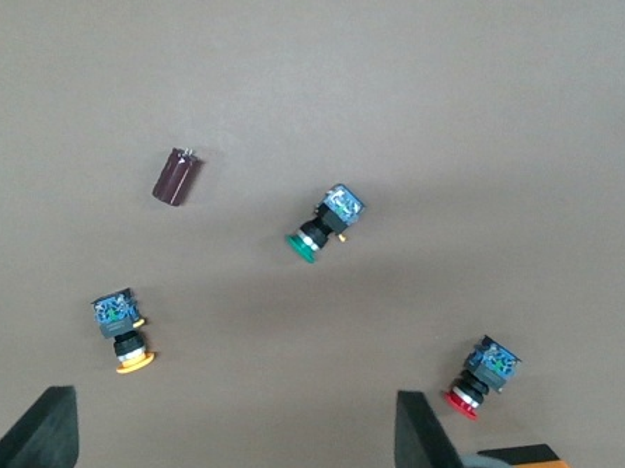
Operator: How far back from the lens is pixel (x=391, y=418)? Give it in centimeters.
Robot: 58.9 cm
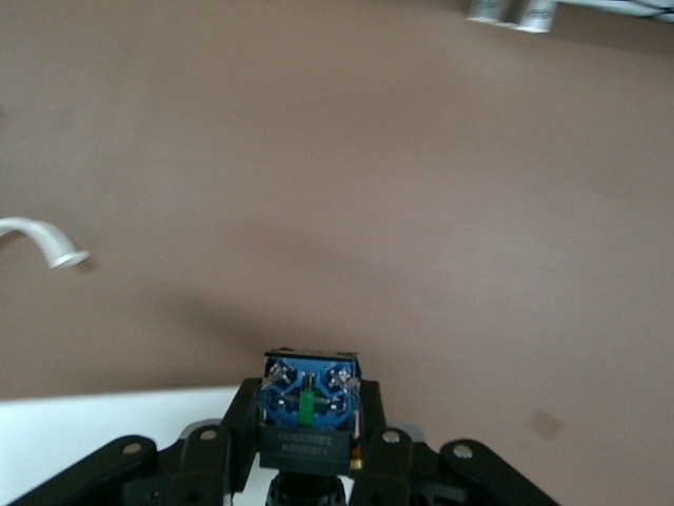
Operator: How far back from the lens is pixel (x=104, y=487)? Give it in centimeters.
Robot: 9.8 cm
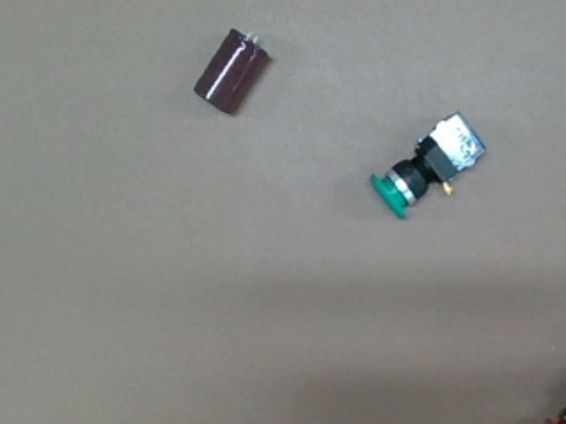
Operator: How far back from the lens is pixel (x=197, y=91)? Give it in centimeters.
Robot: 50.2 cm
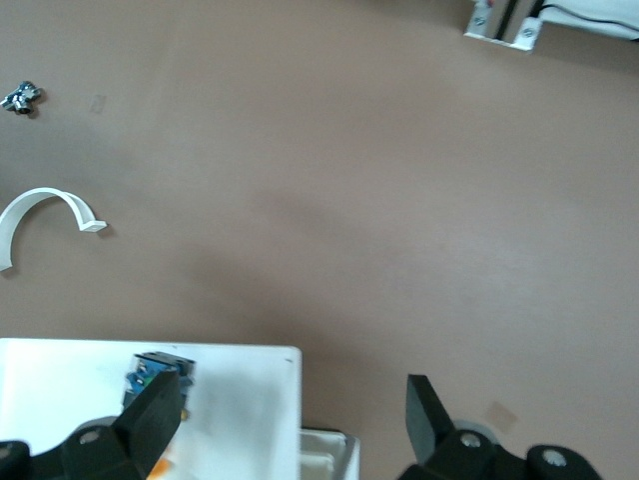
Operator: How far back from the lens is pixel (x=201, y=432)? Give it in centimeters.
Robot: 27.9 cm
